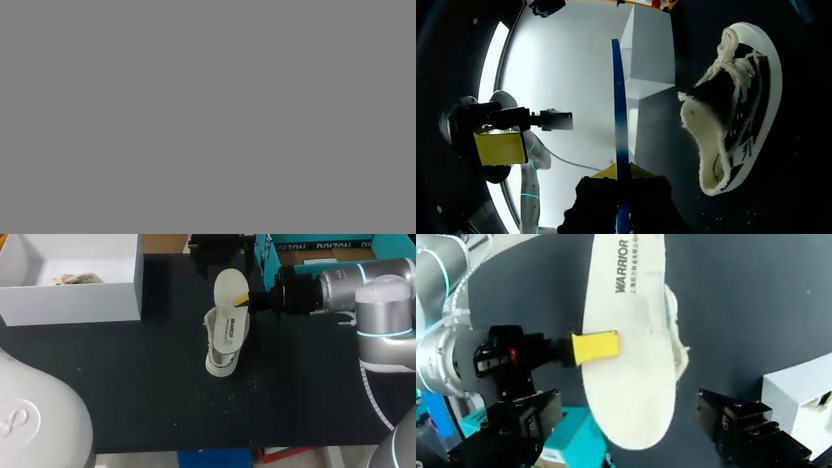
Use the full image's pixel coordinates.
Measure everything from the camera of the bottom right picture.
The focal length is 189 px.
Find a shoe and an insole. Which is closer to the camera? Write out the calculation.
Shoe: at (674, 328), depth ≈ 28.0 cm
Insole: at (627, 332), depth ≈ 16.1 cm
Compare the depths: 16.1 < 28.0
Closer to the camera: insole
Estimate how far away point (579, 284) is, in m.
0.365
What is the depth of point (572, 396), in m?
0.403
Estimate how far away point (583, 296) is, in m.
0.367
